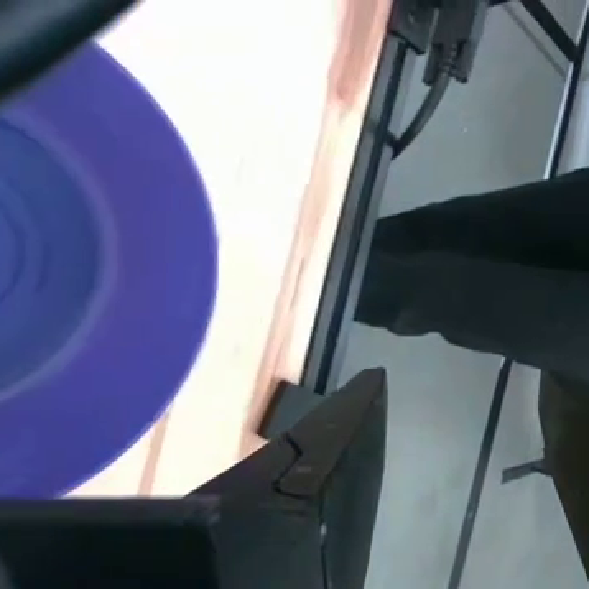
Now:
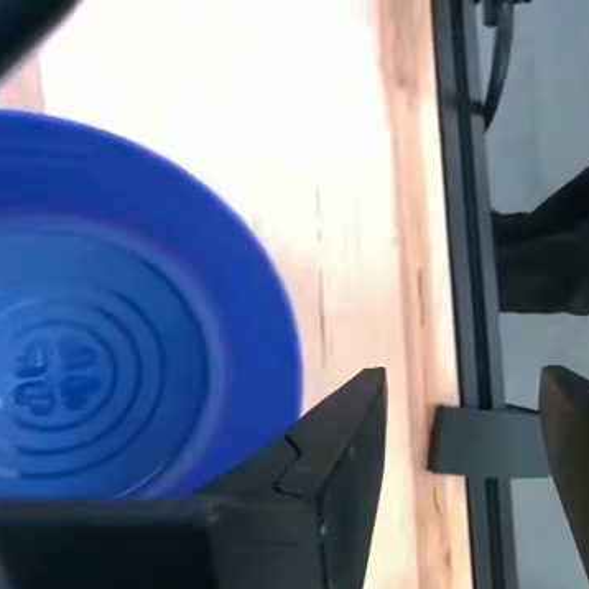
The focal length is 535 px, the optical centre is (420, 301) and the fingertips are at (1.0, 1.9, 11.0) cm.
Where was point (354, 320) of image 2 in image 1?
[237, 286]
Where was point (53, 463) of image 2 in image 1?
out of view
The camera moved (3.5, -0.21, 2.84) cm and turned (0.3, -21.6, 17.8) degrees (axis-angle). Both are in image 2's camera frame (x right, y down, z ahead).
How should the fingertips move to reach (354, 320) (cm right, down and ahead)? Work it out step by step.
In image 1: (237, 286)
Lens distortion: small
With the camera's turn undone = (237, 286) rotated by (-0.3, 21.6, -17.8) degrees = (447, 313)
Parallax in x = 447 - 354 = 93 px
Pixels from centre = 447 - 420 = 27 px
Depth = (focal length * move right - pixels from centre * move ahead) / parallax = (535 * 3.5 - 27 * 2.84) / 93 = (1872.5 - 76.68) / 93 = 1795.82 / 93 = 19.3 cm
Right of the camera = (x - centre x) * depth / focal length = (354 - 420) * 19.3 / 535 = -2.4 cm
Down from the camera = (y - centre y) * depth / focal length = (320 - 301) * 19.3 / 535 = 0.7 cm
From the fingertips = (right, down, depth) - fingertips = (-2.4, 0.7, 19.3) - (1.0, 1.9, 11.0) = (-3.4, -1.2, 8.3) cm
Between the fingers? no
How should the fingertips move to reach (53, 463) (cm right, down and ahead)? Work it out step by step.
In image 1: out of view, so can't triangulate
Depth ≈ 15.3 cm
Right of the camera = (x - centre x) * depth / focal length = (53 - 420) * 15.3 / 535 = -10.5 cm
Down from the camera = (y - centre y) * depth / focal length = (463 - 301) * 15.3 / 535 = 4.6 cm
From the fingertips = (right, down, depth) - fingertips = (-10.5, 4.6, 15.3) - (1.0, 1.9, 11.0) = (-11.5, 2.7, 4.3) cm
Between the fingers? no
